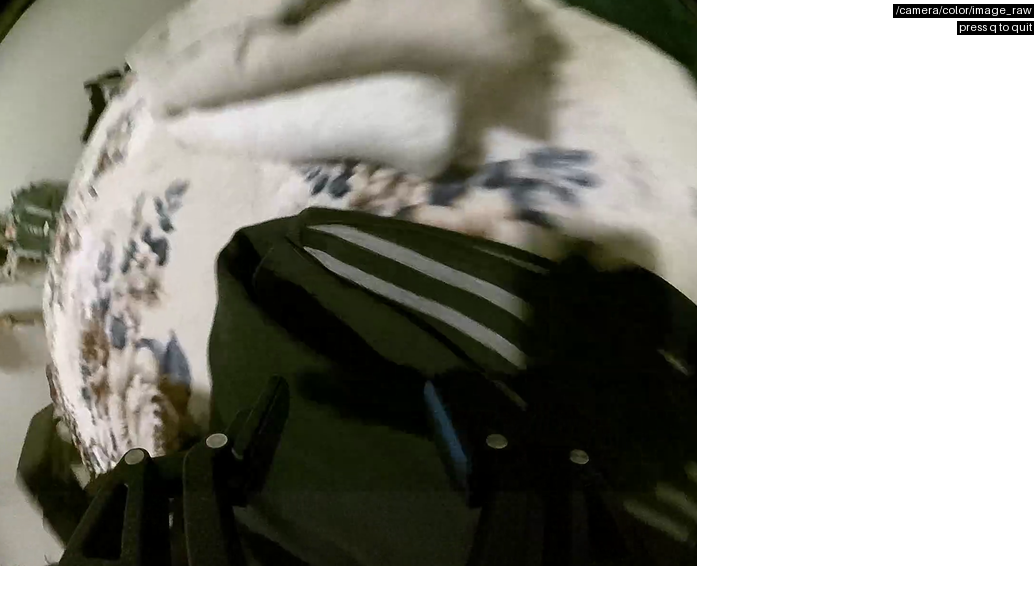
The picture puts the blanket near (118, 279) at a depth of 300 mm.
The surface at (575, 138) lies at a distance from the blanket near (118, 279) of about 487 mm.
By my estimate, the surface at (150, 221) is 288 mm from the camera.
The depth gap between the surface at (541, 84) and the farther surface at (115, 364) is 142 mm.
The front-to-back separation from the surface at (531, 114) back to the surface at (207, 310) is 78 mm.
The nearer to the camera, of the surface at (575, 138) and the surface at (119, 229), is the surface at (575, 138).
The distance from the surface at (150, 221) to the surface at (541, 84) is 404 mm.
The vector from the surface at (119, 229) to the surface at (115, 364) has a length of 185 mm.
